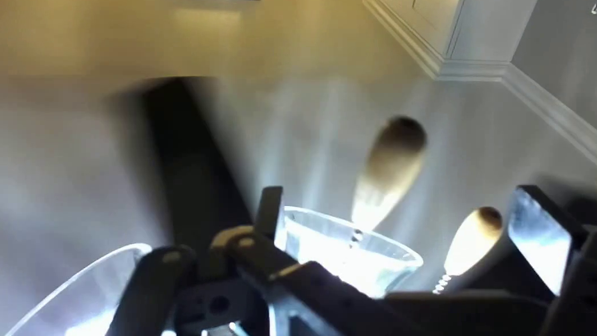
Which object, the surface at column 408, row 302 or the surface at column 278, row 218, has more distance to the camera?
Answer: surface at column 278, row 218
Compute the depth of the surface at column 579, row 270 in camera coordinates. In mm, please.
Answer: 95
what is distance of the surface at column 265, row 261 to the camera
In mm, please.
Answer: 109
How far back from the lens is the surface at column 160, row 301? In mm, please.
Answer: 95
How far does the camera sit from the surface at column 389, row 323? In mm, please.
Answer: 77
